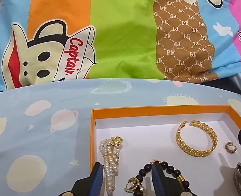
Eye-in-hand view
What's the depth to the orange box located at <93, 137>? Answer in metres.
The orange box located at <93, 137> sits about 0.158 metres away.
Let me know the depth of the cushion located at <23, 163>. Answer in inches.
Somewhere near 5.7 inches.
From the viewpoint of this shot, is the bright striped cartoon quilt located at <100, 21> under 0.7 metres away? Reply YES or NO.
YES.
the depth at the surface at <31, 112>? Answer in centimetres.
That's 21.7 centimetres.
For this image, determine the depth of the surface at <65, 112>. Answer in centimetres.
The surface at <65, 112> sits about 21.9 centimetres away.
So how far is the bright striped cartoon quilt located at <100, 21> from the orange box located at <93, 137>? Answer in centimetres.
Best guess: 25.3 centimetres.
